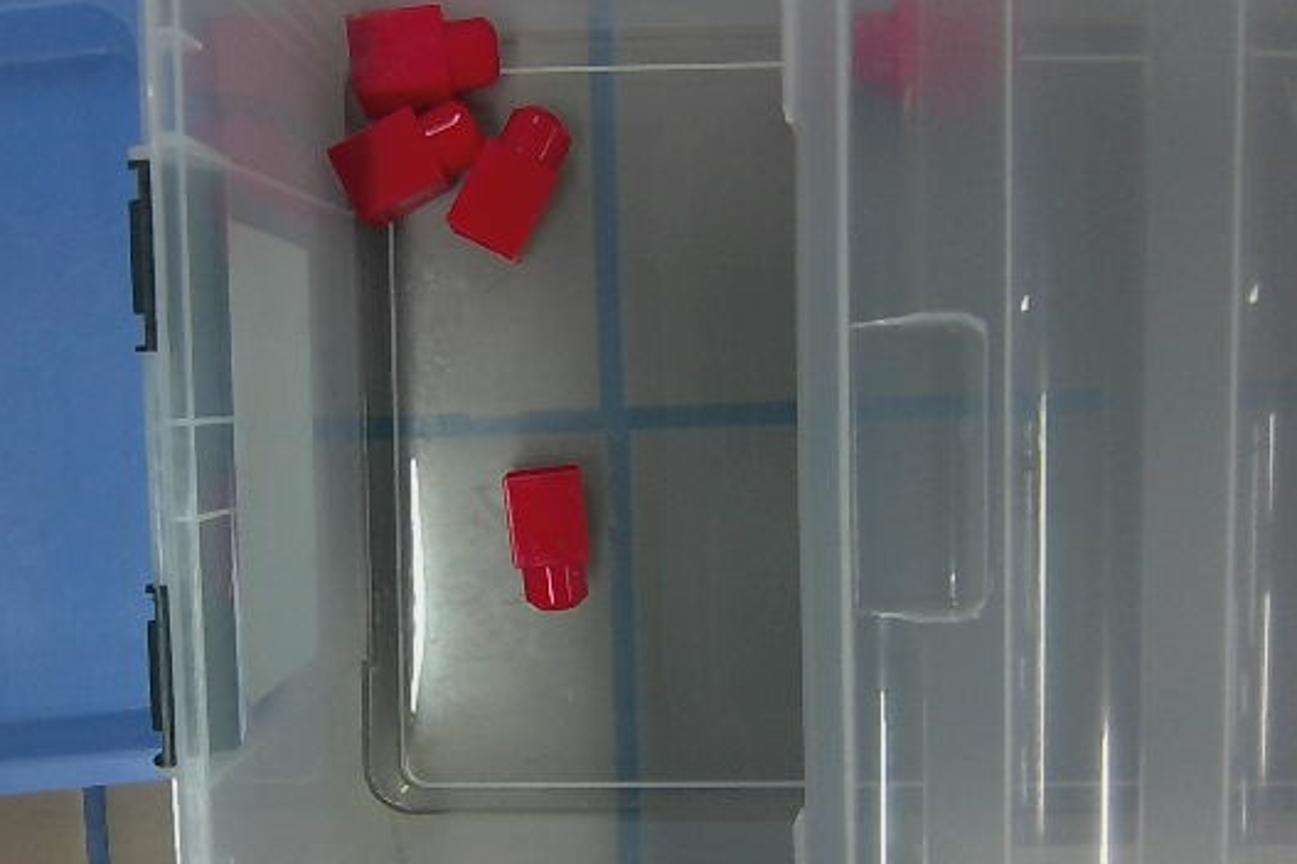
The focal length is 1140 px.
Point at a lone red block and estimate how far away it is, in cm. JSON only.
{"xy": [550, 532], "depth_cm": 45.3}
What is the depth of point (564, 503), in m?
0.453
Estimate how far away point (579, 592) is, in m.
0.462
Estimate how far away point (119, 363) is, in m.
0.489
